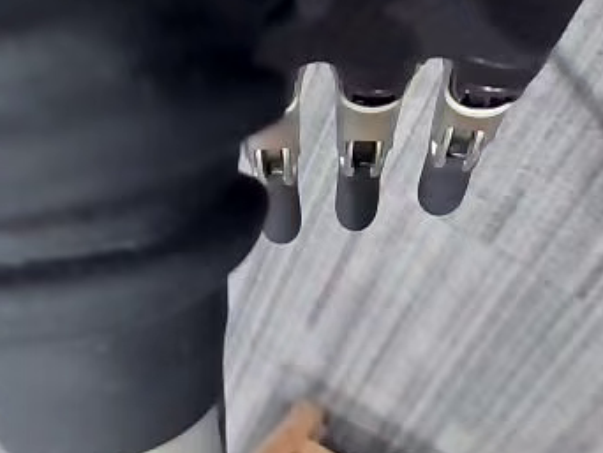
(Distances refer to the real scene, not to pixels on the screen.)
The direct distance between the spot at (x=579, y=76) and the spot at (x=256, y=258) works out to 42 centimeters.
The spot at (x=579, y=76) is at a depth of 52 centimeters.
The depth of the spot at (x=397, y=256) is 62 centimeters.
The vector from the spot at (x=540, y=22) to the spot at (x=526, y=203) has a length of 52 centimeters.
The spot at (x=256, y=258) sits 70 centimeters from the camera.
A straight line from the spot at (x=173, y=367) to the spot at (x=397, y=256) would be 58 centimeters long.
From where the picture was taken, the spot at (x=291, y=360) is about 71 centimeters away.
